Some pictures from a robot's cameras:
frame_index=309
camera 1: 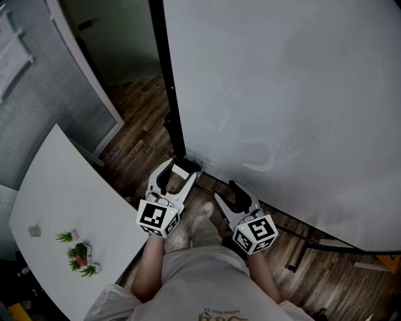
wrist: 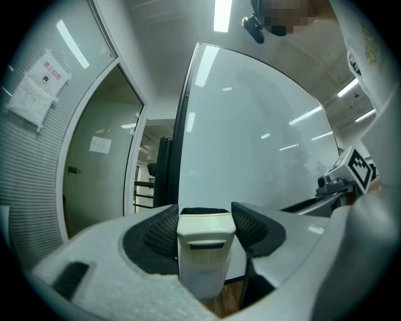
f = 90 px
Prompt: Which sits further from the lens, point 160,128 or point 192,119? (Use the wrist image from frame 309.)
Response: I think point 160,128.

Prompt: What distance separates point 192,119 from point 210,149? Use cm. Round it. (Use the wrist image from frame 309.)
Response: Straight line: 7 centimetres.

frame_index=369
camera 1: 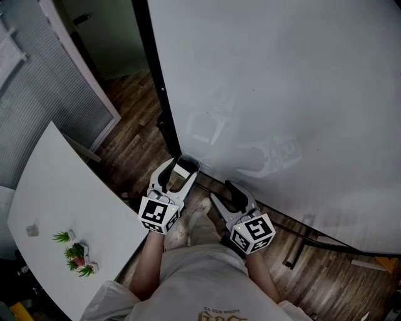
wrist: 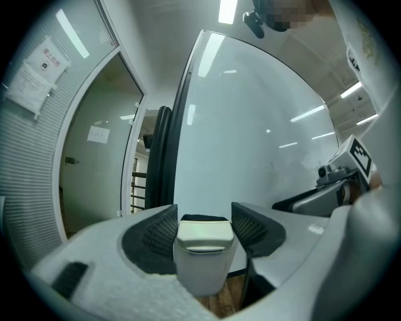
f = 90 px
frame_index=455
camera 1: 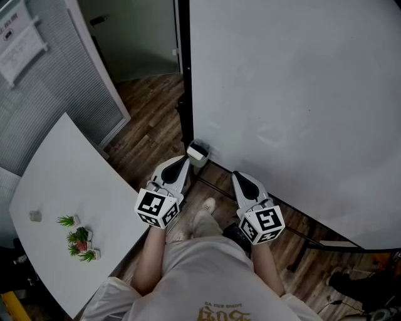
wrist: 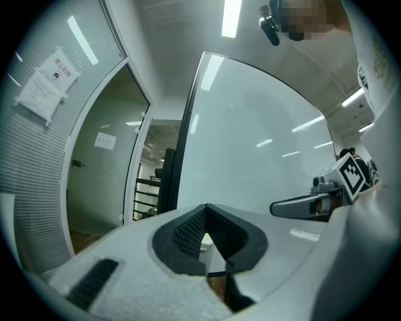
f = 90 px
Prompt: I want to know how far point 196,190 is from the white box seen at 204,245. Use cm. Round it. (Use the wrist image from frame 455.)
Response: ~11 centimetres

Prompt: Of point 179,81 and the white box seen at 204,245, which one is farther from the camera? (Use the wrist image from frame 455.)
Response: I'd go with point 179,81.

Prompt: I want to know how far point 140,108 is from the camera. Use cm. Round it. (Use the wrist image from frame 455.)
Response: 129 centimetres.

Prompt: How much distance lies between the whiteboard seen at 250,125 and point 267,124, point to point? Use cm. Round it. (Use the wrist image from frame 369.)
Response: Around 5 centimetres, point to point.

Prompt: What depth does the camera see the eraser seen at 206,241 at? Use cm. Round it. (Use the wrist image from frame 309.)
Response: Approximately 6 centimetres.

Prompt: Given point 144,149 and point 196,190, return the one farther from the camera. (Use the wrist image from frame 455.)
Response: Point 144,149 is deeper.

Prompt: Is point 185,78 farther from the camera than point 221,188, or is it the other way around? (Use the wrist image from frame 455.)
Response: Point 185,78, it's more distant.

